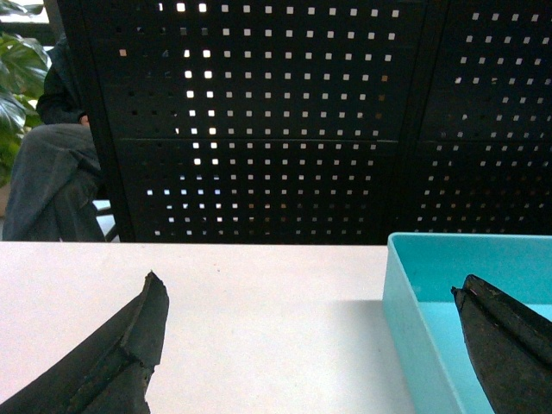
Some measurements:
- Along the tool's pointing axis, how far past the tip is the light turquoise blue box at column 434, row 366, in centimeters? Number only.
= 8.8
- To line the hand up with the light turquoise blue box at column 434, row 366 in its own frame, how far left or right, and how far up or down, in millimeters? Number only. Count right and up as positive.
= +104, -157
